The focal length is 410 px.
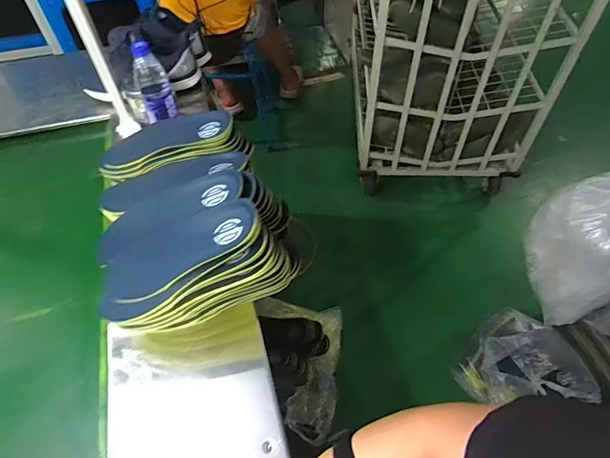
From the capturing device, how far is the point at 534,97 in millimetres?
1376

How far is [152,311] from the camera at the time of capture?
22.07 inches

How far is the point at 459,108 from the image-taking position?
143.8 cm

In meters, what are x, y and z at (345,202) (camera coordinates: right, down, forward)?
(0.174, -0.111, 1.748)

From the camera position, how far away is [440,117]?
4.700 feet

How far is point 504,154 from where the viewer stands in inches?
61.79

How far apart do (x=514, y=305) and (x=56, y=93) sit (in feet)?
5.630

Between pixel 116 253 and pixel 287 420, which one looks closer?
pixel 116 253

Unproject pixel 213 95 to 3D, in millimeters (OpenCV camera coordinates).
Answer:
(-453, -658, 2013)

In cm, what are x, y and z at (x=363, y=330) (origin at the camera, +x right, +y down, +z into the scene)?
(19.6, 34.2, 137.4)

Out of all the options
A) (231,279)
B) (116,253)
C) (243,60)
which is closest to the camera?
(231,279)

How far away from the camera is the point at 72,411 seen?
604 millimetres

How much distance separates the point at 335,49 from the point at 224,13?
1093 mm

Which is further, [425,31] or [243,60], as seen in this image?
[243,60]

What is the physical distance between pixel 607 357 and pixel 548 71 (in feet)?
2.925

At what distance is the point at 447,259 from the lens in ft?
5.579

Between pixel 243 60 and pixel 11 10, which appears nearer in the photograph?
pixel 243 60

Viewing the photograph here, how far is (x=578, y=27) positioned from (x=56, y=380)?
5.001 ft

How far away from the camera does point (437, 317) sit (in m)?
1.517

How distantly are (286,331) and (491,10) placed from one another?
4.820 ft

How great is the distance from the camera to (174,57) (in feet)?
3.184

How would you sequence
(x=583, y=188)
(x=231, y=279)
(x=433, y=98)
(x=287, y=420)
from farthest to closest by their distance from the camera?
1. (x=433, y=98)
2. (x=287, y=420)
3. (x=583, y=188)
4. (x=231, y=279)

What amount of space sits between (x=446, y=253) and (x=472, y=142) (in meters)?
0.466
